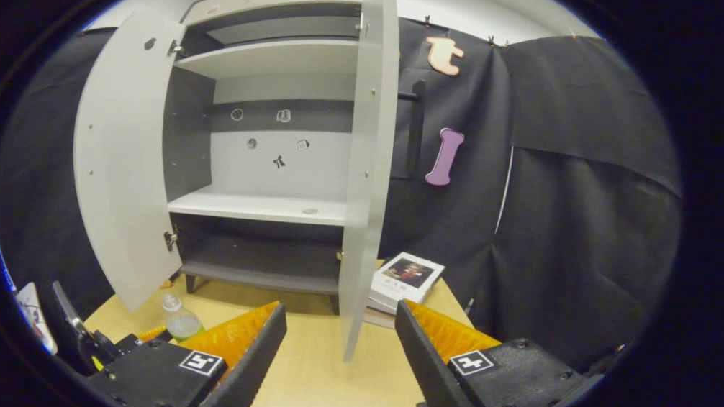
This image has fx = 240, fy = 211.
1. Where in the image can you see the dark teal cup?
No dark teal cup in view, so I can't say.
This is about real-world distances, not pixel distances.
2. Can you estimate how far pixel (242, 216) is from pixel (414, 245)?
I get 85.2 cm.
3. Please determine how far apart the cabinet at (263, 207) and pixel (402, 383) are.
Approximately 60.0 cm.
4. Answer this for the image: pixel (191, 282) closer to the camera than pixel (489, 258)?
Yes.
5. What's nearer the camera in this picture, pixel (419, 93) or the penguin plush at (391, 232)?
I can't answer that: there isn't a penguin plush in the photo.
